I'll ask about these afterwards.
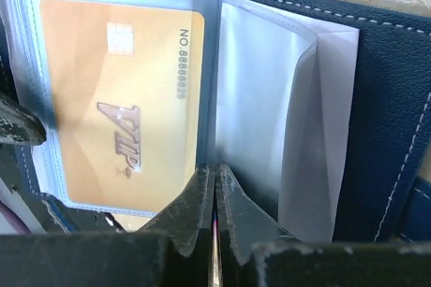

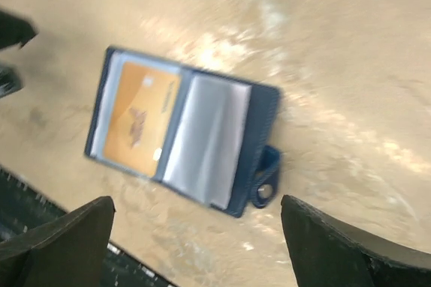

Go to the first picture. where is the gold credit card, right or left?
Left.
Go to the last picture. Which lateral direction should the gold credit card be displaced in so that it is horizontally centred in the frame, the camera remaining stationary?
Right.
